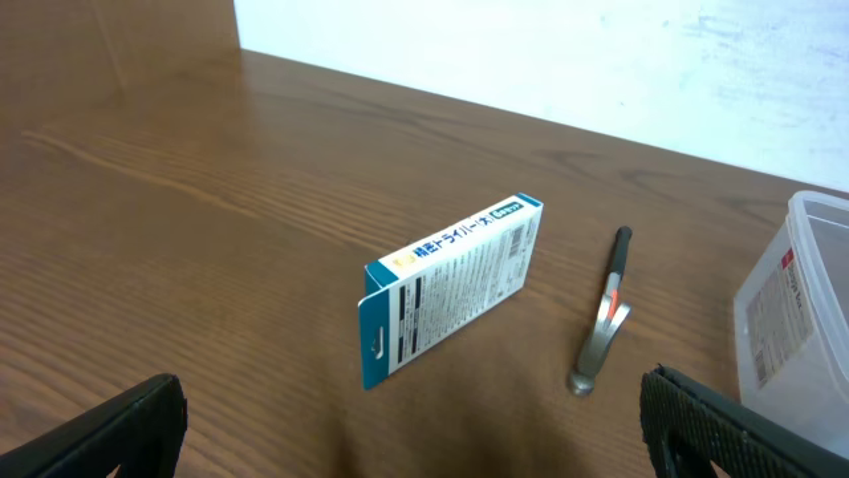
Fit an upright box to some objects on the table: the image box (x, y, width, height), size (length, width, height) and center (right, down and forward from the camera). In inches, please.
- blue and white box: [358, 194, 185, 195]; [5.6, 1.1, 3.1]; [0.6, 1.3, 10.9] in

